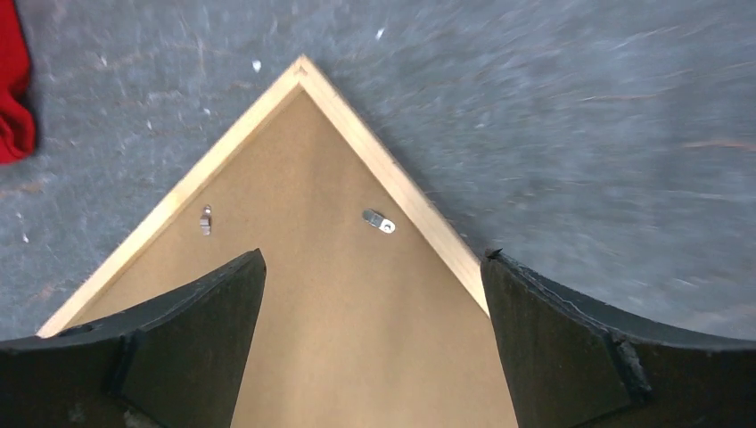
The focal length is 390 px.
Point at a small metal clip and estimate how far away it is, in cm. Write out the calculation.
Location: (376, 220)
Endpoints: (362, 212), (394, 229)
Size in pixels = sqrt((394 - 362)^2 + (229 - 212)^2) = 36 px
True size ≈ 2.4 cm
Distance from the camera = focal length * true size / size in pixels = 390 * 2.4 / 36 = 26.0 cm
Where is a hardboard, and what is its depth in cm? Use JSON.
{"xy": [373, 356], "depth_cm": 26.3}
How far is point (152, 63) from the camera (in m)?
0.322
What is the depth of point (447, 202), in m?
0.250
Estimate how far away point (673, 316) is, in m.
0.214
